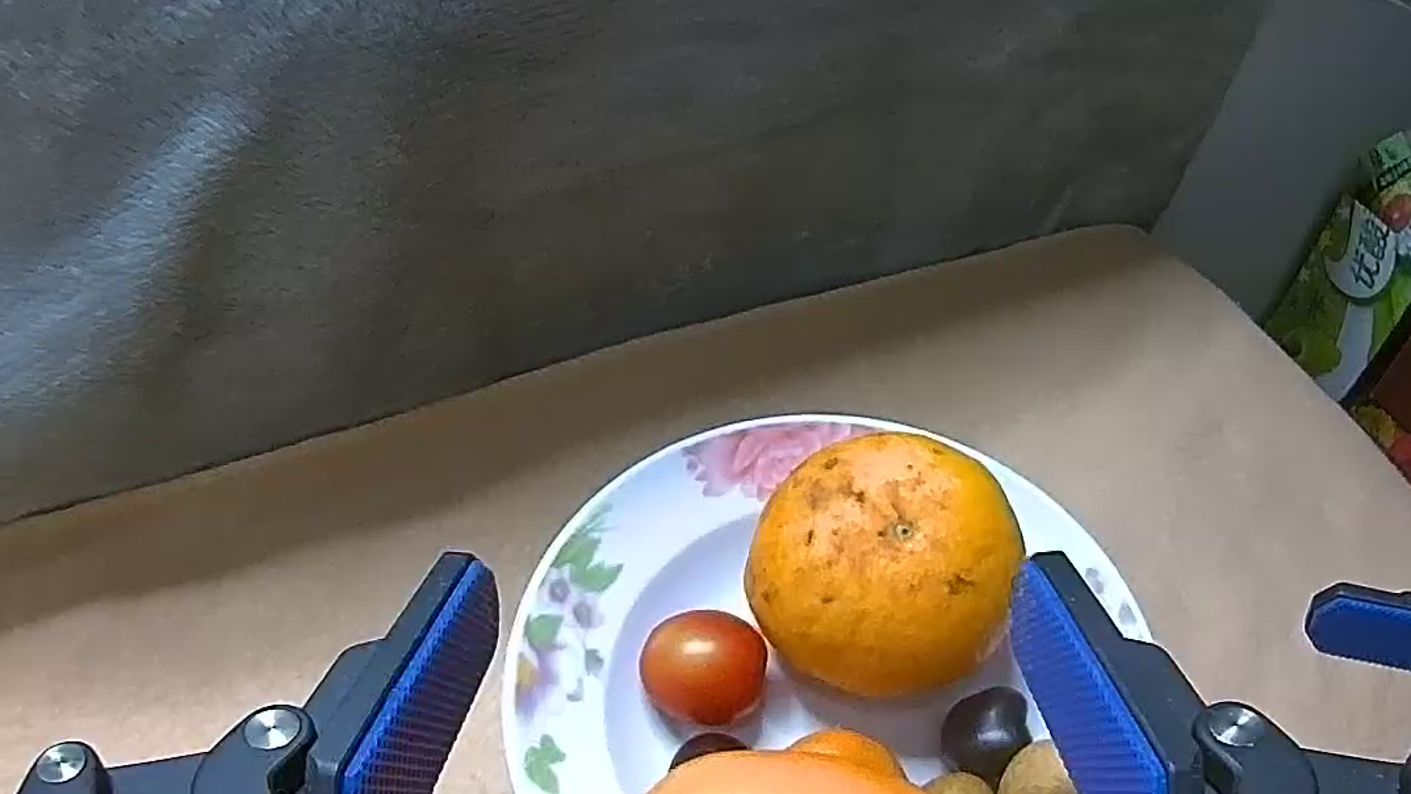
object width the red tomato at (700, 664): 3.2 cm
the grey blanket-covered backrest at (255, 129)/the dark purple fruit at (984, 728) closer to camera: The grey blanket-covered backrest
farthest of the red tomato at (700, 664) and the flowered white plate at (656, 544): The flowered white plate
